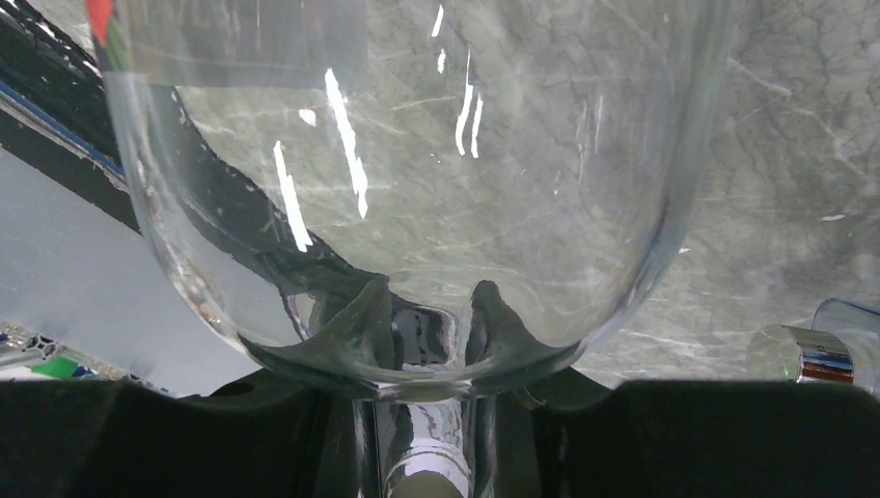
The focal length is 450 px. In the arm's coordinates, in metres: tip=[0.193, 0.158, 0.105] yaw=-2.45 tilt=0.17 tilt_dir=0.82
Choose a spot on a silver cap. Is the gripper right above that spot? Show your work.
Silver cap: pixel (801, 355)
Where the gripper would land: (470, 128)
Gap right in the picture ~ 0.146 m
Gap up in the picture ~ -0.039 m
Picture right, in the arm's axes = (cos(yaw), sin(yaw)) = (cos(-2.45), sin(-2.45)) = (-0.770, -0.638)
Picture up, in the arm's axes = (-sin(yaw), cos(yaw)) = (0.638, -0.770)
Move = gap right * picture right + gap up * picture up = 0.146 * (-0.770, -0.638) + (-0.039) * (0.638, -0.770) = (-0.137, -0.063) m
New position = tip + move = (0.193, 0.158) + (-0.137, -0.063) = (0.056, 0.095) m
Length of the move = sqrt((-0.137)**2 + (-0.063)**2) = 0.151 m
Lined up (within 0.02 m)? 0.151 >= 0.02, so no
